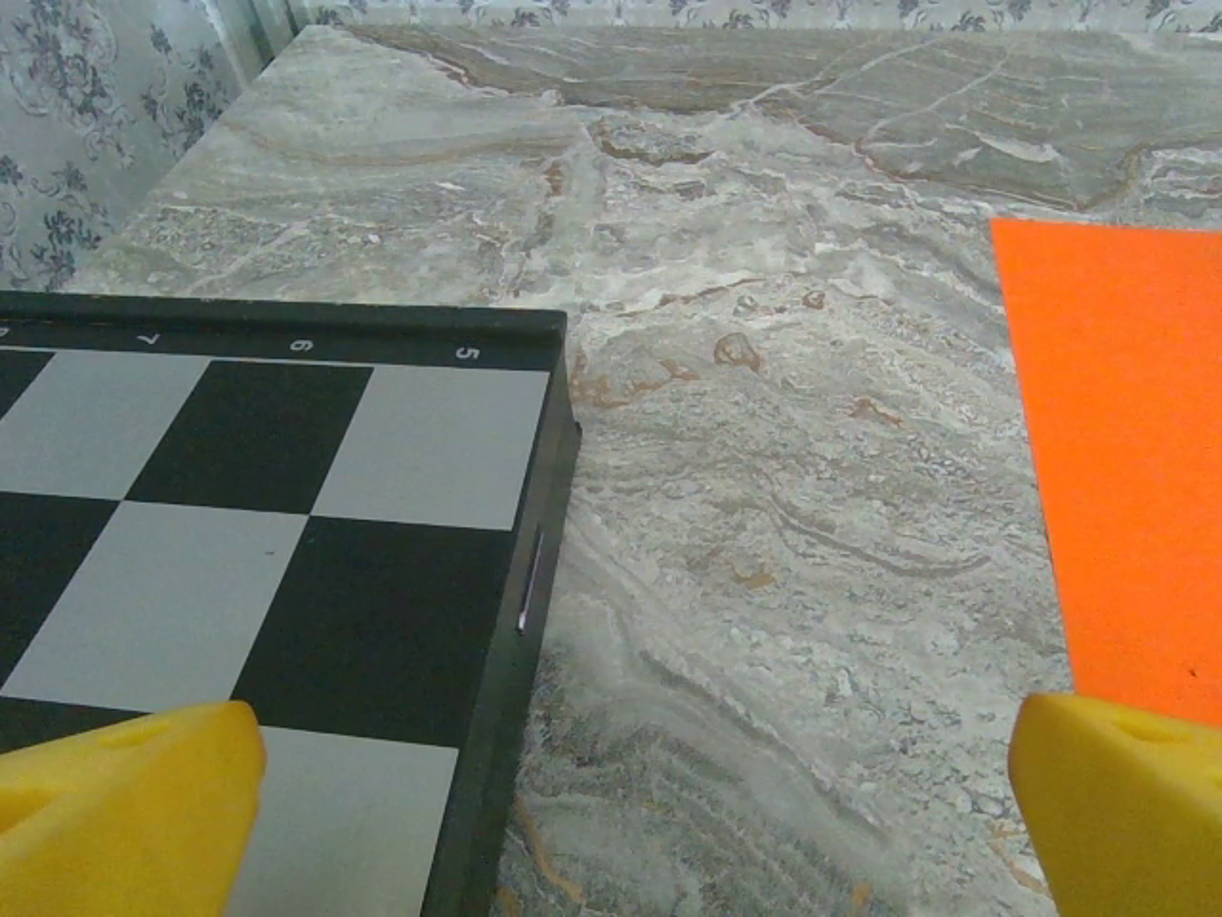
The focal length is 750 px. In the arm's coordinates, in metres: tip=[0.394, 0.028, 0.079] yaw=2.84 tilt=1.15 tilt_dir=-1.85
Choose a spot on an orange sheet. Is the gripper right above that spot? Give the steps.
Orange sheet: pixel (1127, 478)
Spot straight below the gripper: (642, 861)
Error right in the picture ≈ 0.124 m
Error up in the picture ≈ 0.086 m
Picture right, in the arm's axes = (cos(yaw), sin(yaw)) = (cos(2.84), sin(2.84)) = (-0.955, 0.297)
Picture up, in the arm's axes = (-sin(yaw), cos(yaw)) = (-0.297, -0.955)
Move = error right × picture right + error up × picture up = 0.124 × (-0.955, 0.297) + 0.086 × (-0.297, -0.955) = (-0.144, -0.045) m
New position = tip + move = (0.394, 0.028) + (-0.144, -0.045) = (0.250, -0.017) m
Distance to move = √((-0.144)² + (-0.045)²) = 0.151 m
Lined up (within 0.02 m)? 0.151 ≥ 0.02, so no
